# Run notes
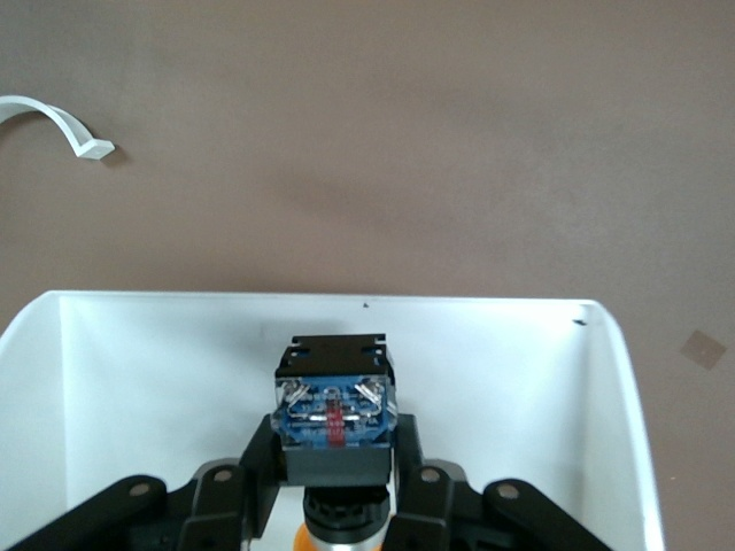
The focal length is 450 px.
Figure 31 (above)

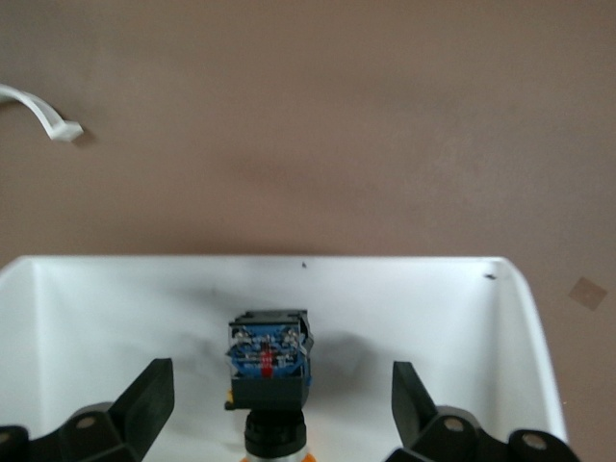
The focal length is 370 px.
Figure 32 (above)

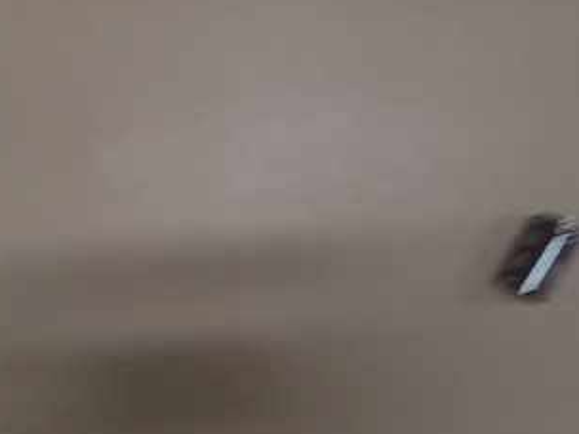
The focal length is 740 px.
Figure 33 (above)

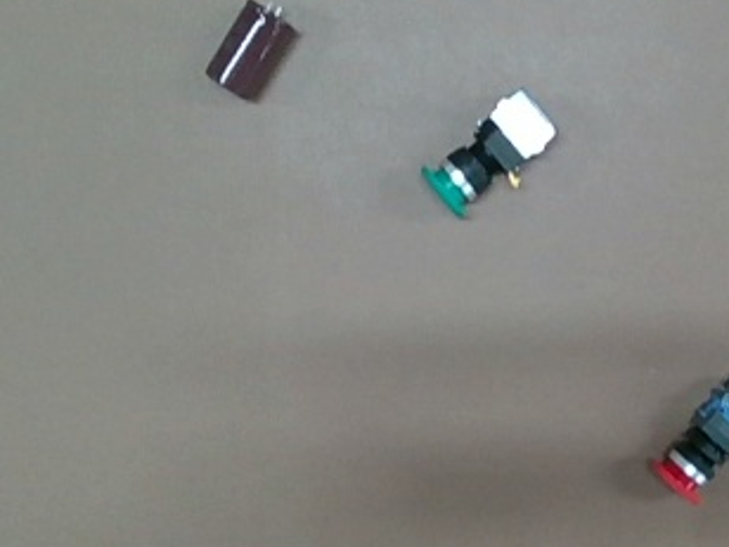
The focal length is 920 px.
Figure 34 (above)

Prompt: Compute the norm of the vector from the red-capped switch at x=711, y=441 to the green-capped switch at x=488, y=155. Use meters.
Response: 0.220 m

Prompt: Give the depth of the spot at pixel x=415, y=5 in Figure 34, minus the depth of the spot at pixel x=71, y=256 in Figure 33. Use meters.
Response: 0.083 m

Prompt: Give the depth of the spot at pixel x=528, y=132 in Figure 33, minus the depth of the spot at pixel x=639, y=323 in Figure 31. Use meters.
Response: 0.107 m

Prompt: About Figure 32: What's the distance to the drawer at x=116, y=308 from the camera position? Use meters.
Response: 0.231 m

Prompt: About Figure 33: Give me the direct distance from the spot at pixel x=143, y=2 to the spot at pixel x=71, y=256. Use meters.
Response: 0.170 m

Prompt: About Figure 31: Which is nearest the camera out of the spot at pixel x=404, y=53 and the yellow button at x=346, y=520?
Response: the yellow button at x=346, y=520

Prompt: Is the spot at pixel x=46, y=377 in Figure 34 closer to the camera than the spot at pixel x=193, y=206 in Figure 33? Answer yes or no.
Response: no

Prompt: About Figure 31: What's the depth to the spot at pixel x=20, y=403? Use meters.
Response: 0.192 m

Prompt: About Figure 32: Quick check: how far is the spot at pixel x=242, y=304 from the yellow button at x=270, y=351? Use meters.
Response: 0.049 m

